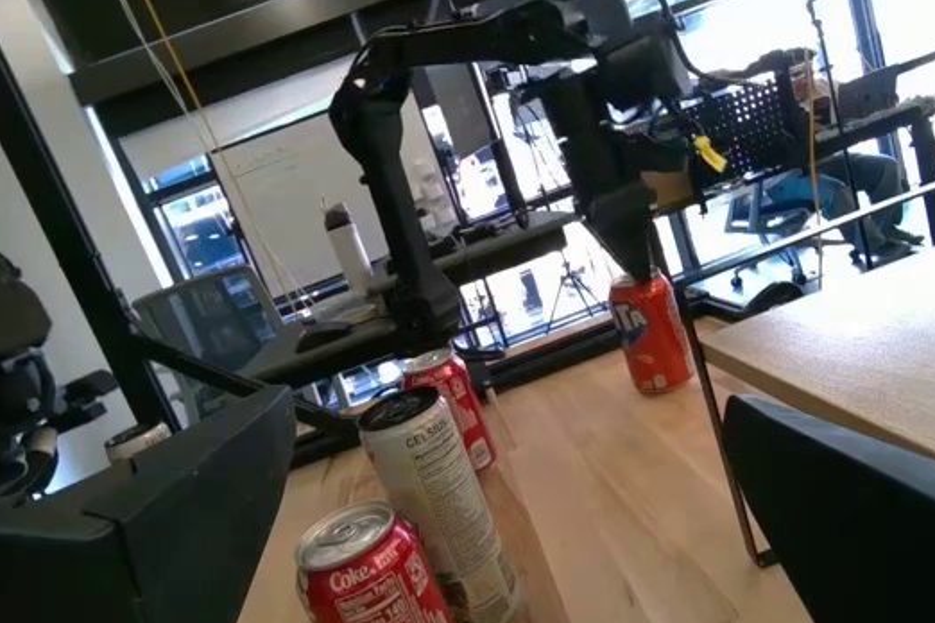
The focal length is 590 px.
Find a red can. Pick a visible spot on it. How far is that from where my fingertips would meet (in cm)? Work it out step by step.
Where the fingertips would meet: at (525, 417), depth: about 10.9 cm
Red can: at (645, 314), depth: about 59.0 cm
Forward = object depth - fingertip depth = 59.0 - 10.9 = 48.1 cm
Right of the fingertips: about 16.8 cm
Down from the fingertips: about -2.2 cm
Total distance = sqrt(forward^2 + right^2 + down^2) = sqrt(48.1^2 + 16.8^2 + (-2.2)^2) = 51.0 cm
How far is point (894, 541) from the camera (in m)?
0.072
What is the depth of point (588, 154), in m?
0.551
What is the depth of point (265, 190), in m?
3.417
